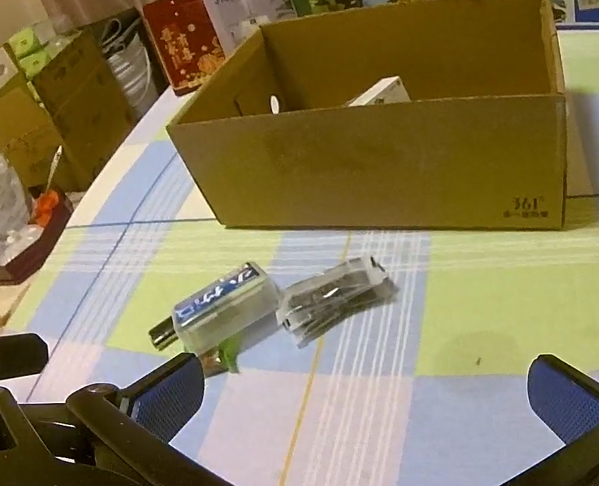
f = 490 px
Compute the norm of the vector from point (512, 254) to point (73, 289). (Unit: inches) 17.9
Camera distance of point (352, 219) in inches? 17.0
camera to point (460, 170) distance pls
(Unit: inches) 13.9
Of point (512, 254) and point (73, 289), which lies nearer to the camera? point (512, 254)
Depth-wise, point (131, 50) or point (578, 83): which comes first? point (578, 83)
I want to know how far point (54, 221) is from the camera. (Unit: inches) 44.6
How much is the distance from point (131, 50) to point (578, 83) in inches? 57.5
